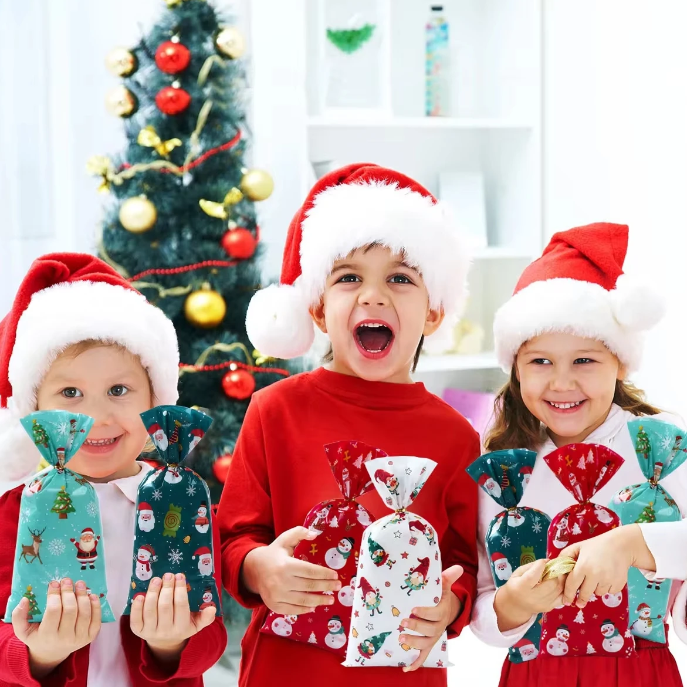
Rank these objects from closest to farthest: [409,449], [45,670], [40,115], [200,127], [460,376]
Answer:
[45,670]
[409,449]
[200,127]
[40,115]
[460,376]

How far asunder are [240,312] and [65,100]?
118cm

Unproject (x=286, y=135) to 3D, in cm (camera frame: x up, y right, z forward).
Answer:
(80, -22, 323)

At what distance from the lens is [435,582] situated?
112cm

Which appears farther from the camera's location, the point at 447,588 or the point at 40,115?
the point at 40,115

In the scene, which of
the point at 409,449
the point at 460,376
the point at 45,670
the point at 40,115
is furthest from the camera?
the point at 460,376

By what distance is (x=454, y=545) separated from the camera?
139cm

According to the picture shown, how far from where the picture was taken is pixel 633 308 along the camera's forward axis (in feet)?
4.58

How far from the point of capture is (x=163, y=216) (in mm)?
2582

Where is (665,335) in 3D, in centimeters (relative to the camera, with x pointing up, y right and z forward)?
(3, 115, 301)

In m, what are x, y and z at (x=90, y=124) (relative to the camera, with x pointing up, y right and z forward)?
(0.83, -0.96, 3.20)

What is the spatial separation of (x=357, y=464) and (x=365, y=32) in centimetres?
253

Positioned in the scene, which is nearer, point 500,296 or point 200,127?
point 200,127

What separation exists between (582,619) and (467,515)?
0.77 feet

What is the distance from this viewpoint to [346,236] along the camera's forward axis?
4.53 feet

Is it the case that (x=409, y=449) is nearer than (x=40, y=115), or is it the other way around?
(x=409, y=449)

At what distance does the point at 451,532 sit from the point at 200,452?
1.37m

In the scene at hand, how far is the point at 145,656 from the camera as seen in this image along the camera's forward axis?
1179mm

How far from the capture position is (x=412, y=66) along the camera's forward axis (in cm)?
363

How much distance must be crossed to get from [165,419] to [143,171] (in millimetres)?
1604

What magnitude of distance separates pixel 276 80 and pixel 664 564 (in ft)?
8.39

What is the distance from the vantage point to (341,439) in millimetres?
1406

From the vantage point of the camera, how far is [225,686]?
2641mm
